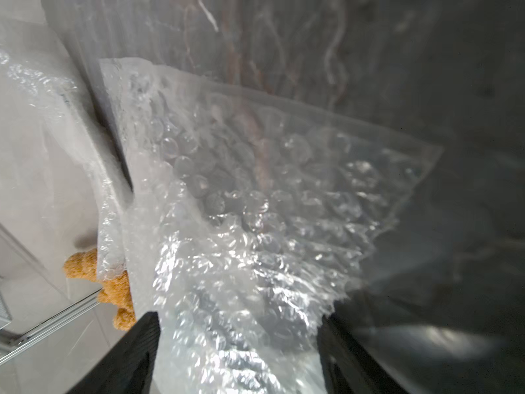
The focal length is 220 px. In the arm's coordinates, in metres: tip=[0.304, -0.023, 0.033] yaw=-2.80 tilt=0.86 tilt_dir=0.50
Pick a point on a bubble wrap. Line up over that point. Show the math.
Bubble wrap: at (271, 185)
Where the gripper would land: (280, 291)
Offset right in the picture ≈ -0.012 m
Offset up in the picture ≈ 0.049 m
Picture right, in the arm's axes = (cos(yaw), sin(yaw)) = (cos(-2.80), sin(-2.80)) = (-0.942, -0.335)
Picture up, in the arm's axes = (-sin(yaw), cos(yaw)) = (0.335, -0.942)
Move = offset right × picture right + offset up × picture up = -0.012 × (-0.942, -0.335) + 0.049 × (0.335, -0.942) = (0.028, -0.042) m
Goal = tip + move = (0.304, -0.023) + (0.028, -0.042) = (0.332, -0.065) m
Length of the move = √(0.028² + (-0.042)²) = 0.050 m
Lined up before the move (within 0.02 m)? 0.050 ≥ 0.02, so no
